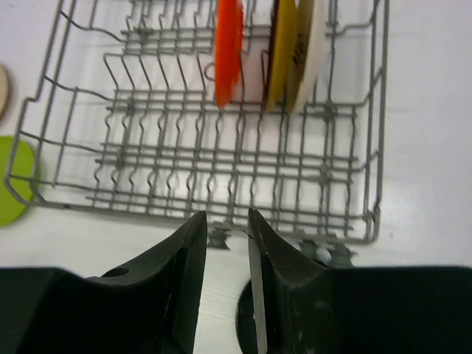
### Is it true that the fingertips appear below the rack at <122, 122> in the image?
Yes.

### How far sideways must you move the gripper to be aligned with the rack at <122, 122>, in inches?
Roughly 6.5 inches to the left for the rack at <122, 122>.

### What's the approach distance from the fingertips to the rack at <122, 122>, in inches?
Estimated 10.3 inches.

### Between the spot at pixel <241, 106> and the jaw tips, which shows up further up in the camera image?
In the camera image, the spot at pixel <241, 106> appears further up.

